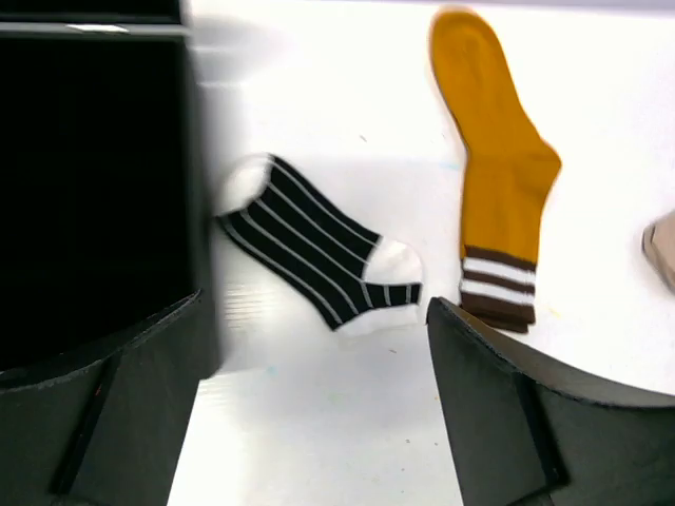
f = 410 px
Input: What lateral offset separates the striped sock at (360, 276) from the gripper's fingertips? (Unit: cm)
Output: right 2.5 centimeters
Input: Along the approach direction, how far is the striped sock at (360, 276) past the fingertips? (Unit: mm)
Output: 131 millimeters
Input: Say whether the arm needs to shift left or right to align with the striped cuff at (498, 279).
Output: right
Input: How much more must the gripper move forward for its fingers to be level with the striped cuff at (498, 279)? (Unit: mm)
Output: 143 millimeters
